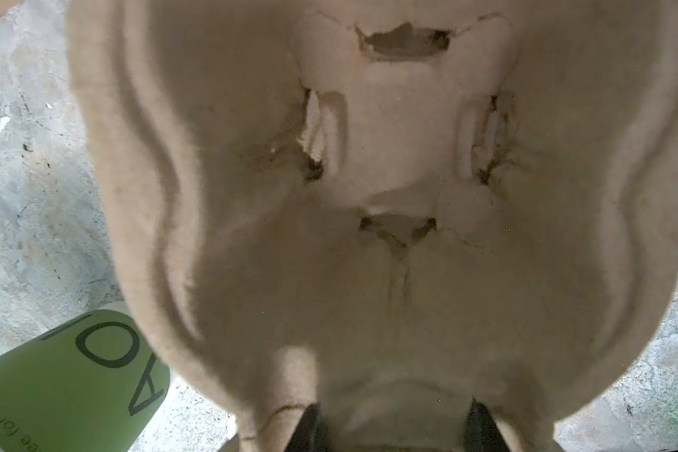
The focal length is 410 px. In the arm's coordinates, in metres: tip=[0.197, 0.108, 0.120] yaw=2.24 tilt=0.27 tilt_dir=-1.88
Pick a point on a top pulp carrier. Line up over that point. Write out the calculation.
Top pulp carrier: at (396, 149)
Spot straight below the gripper: (391, 427)
Offset right in the image ≈ -0.005 m
Offset up in the image ≈ 0.054 m
Image right, in the arm's axes = (cos(yaw), sin(yaw)) = (cos(2.24), sin(2.24)) = (-0.620, 0.784)
Image up, in the arm's axes = (-sin(yaw), cos(yaw)) = (-0.784, -0.620)
Move = offset right × image right + offset up × image up = -0.005 × (-0.620, 0.784) + 0.054 × (-0.784, -0.620) = (-0.039, -0.037) m
New position = tip + move = (0.197, 0.108) + (-0.039, -0.037) = (0.158, 0.071) m
Length of the move = √((-0.039)² + (-0.037)²) = 0.054 m
Lined up already (within 0.02 m)? 0.054 ≥ 0.02, so no
